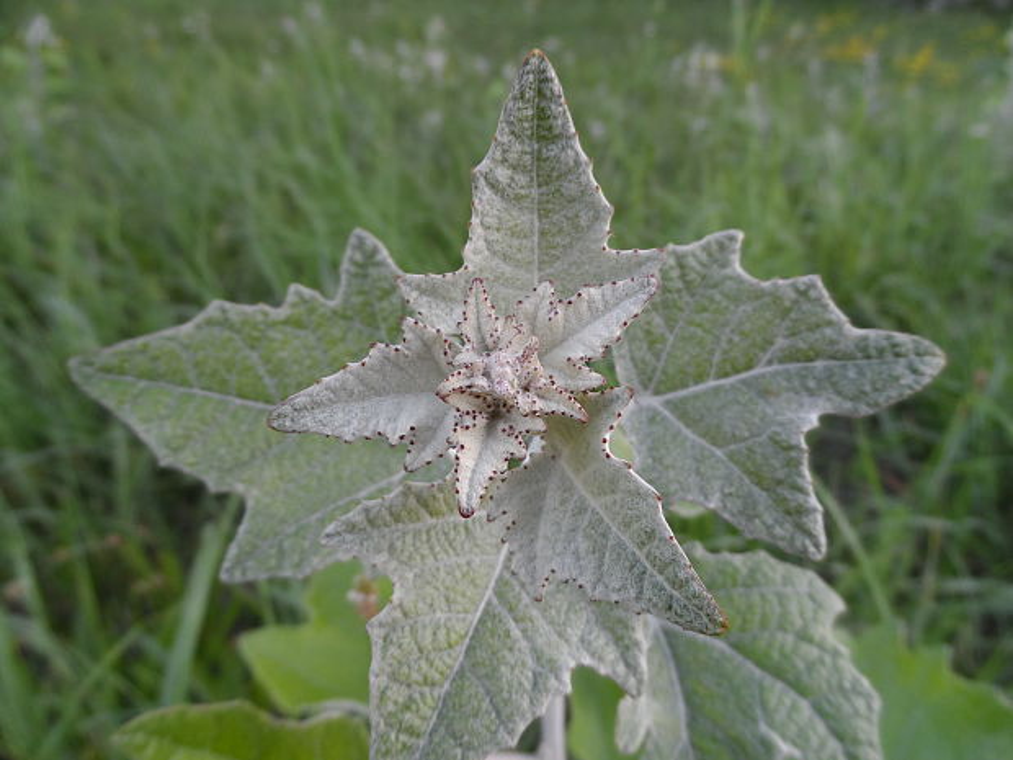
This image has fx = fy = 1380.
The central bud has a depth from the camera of 11 inches.
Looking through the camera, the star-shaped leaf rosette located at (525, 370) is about 11 inches away.
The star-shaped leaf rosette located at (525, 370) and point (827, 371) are 3 inches apart.
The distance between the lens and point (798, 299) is 12 inches.
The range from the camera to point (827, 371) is 12 inches.
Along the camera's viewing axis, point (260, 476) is 13 inches out.
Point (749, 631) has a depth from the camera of 13 inches.
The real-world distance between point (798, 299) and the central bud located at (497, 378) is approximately 3 inches.
